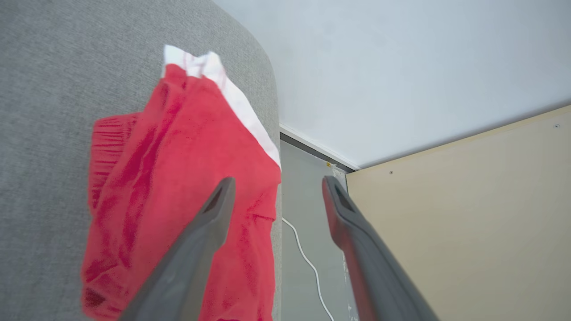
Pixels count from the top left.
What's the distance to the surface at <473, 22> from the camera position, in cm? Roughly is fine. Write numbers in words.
forty centimetres

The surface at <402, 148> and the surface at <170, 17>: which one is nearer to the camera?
the surface at <170, 17>

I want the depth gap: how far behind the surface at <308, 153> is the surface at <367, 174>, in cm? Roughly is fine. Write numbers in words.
twelve centimetres

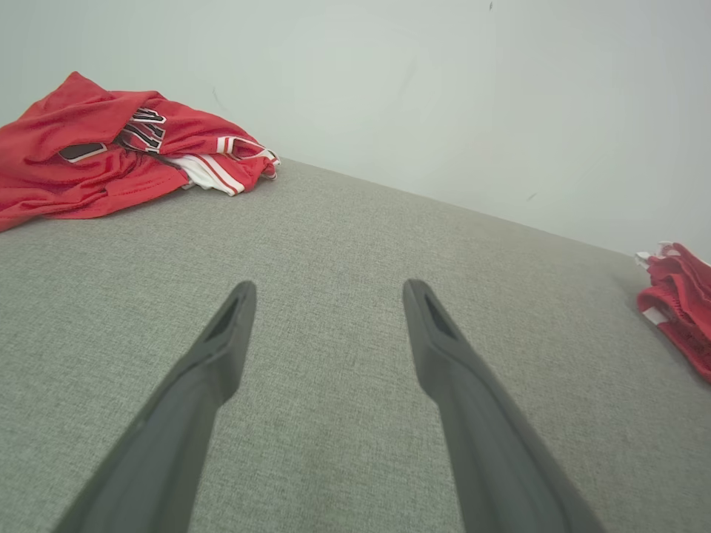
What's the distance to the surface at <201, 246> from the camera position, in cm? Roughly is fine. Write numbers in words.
twenty-seven centimetres

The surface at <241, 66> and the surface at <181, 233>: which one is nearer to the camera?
the surface at <181, 233>

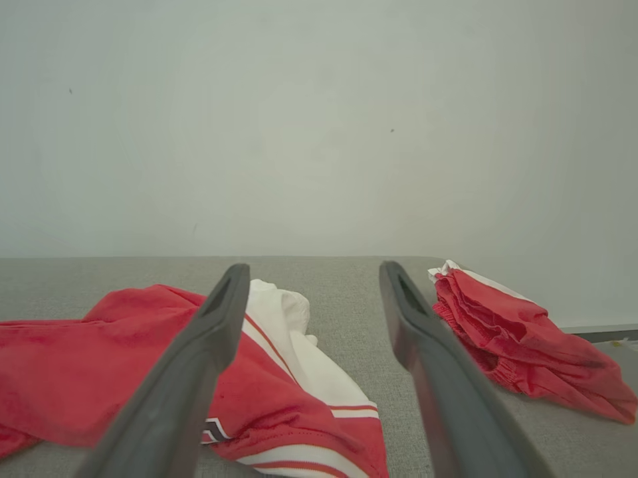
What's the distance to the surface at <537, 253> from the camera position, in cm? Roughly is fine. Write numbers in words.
seventy-three centimetres

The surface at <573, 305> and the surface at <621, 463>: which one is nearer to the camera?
the surface at <621, 463>

